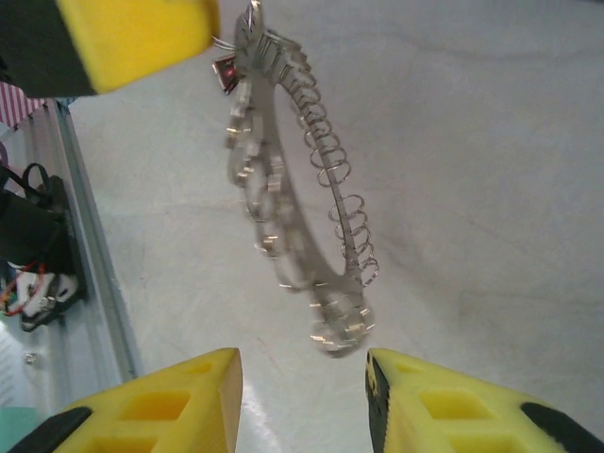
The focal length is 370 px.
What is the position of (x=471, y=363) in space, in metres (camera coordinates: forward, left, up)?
(0.205, -0.097, -0.076)

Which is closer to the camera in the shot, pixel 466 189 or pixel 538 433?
pixel 538 433

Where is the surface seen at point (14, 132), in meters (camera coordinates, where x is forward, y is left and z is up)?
(0.581, 0.448, 0.151)

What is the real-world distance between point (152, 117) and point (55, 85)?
0.364 m

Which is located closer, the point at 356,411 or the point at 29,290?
the point at 356,411

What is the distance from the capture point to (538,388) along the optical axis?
7.45 inches

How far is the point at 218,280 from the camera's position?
29.8 centimetres

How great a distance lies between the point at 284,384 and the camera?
23.9cm

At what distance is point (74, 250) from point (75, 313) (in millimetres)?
70

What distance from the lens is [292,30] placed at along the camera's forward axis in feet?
1.398

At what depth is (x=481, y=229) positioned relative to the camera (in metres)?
0.238

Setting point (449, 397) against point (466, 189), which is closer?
point (449, 397)

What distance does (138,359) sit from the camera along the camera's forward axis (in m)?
0.291

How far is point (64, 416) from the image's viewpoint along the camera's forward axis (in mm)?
62

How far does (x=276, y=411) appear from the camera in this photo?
0.232 m

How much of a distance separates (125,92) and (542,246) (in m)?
0.517

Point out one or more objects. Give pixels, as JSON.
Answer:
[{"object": "keyring", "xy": [267, 226]}]

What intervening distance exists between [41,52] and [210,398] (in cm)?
10.5
